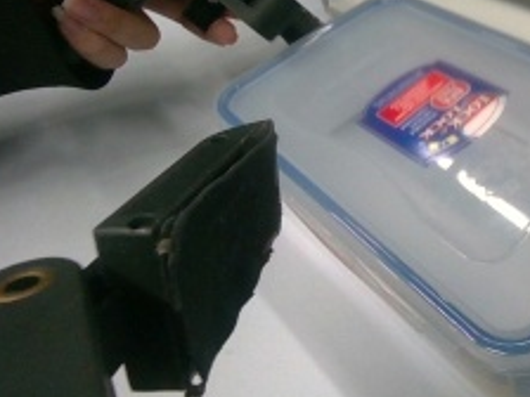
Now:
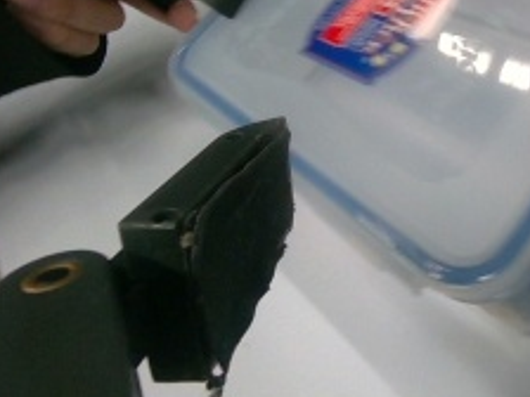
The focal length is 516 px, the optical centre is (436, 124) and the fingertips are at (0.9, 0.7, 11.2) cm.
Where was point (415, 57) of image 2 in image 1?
[467, 152]
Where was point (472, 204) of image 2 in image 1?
[512, 288]
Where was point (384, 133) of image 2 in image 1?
[435, 213]
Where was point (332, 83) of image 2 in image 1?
[386, 157]
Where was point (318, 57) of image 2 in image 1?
[374, 131]
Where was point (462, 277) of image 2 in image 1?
[502, 349]
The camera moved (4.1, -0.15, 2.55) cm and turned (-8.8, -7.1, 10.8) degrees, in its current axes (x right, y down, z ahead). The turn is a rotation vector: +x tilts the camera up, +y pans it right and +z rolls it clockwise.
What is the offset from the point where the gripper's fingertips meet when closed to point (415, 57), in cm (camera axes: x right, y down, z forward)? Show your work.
Match in image 1: (467, 152)
Lens distortion: small
Corrected for the turn = (467, 152) rotated by (8.8, 7.1, -10.8) degrees = (529, 60)
Disparity in x = 529 − 415 = 114 px
Pixels from centre = 529 − 436 = 93 px
Depth = (focal length × move right − pixels from centre × move ahead) / disparity = (516 × 4.1 − 93 × 2.55) / 114 = (2115.6 − 237.15) / 114 = 1878.45 / 114 = 16.5 cm
Right of the camera = (x − centre x) × depth / focal length = (415 − 436) × 16.5 / 516 = -0.7 cm
Down from the camera = (y − centre y) × depth / focal length = (57 − 124) × 16.5 / 516 = -2.1 cm
Offset = (right, down, depth) − fingertips = (-0.7, -2.1, 16.5) − (0.9, 0.7, 11.2) = (-1.6, -2.8, 5.3) cm
Would closing now pinch that exact spot? no
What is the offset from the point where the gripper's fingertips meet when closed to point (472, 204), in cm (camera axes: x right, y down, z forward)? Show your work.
Match in image 1: (512, 288)
Lens distortion: small
Corrected for the turn = (512, 288) rotated by (8.8, 7.1, -10.8) degrees = (597, 185)
Disparity in x = 597 − 472 = 125 px
Pixels from centre = 597 − 436 = 161 px
Depth = (focal length × move right − pixels from centre × move ahead) / disparity = (516 × 4.1 − 161 × 2.55) / 125 = (2115.6 − 410.55) / 125 = 1705.05 / 125 = 13.6 cm
Right of the camera = (x − centre x) × depth / focal length = (472 − 436) × 13.6 / 516 = 0.9 cm
Down from the camera = (y − centre y) × depth / focal length = (204 − 124) × 13.6 / 516 = 2.1 cm
Offset = (right, down, depth) − fingertips = (0.9, 2.1, 13.6) − (0.9, 0.7, 11.2) = (0.0, 1.4, 2.4) cm
Would closing now pinch that exact spot? no
